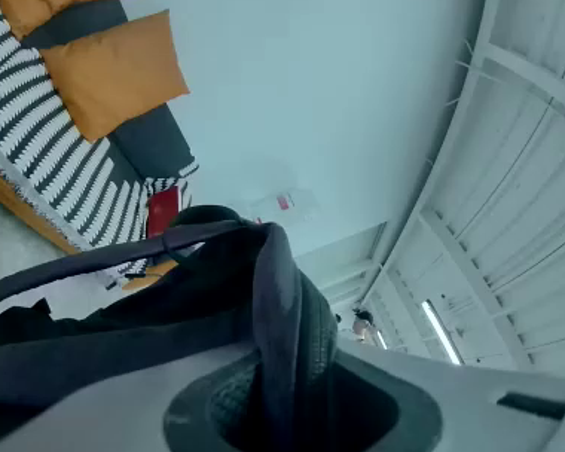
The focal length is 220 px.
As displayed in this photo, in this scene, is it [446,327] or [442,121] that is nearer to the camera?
[442,121]

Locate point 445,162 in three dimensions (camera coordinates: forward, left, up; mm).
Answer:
(1972, -1691, 664)

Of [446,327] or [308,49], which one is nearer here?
[308,49]

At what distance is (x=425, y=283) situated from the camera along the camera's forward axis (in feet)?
10.591

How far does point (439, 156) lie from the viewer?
1.998m

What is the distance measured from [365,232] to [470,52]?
8.012 feet

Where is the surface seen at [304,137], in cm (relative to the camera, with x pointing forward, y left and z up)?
(147.4, -14.5, 60.9)

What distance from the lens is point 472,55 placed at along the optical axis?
1243 millimetres

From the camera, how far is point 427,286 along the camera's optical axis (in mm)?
3221

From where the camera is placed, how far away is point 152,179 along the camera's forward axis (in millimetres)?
1169

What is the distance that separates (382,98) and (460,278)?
2.558m

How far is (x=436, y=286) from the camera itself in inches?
118.20

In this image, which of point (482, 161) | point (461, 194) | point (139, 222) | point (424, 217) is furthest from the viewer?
point (424, 217)

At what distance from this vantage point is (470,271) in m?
2.240

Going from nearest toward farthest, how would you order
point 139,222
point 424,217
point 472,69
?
point 139,222 → point 472,69 → point 424,217

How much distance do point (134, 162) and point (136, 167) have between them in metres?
0.029

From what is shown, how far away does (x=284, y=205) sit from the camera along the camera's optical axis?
175.5cm

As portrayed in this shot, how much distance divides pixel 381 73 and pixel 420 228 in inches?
93.36

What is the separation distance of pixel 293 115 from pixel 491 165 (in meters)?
1.978

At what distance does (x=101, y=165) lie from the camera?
80.6 cm

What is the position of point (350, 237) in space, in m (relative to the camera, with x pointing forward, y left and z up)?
(2.971, -0.922, -0.153)

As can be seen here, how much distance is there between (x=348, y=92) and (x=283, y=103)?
46.6 centimetres
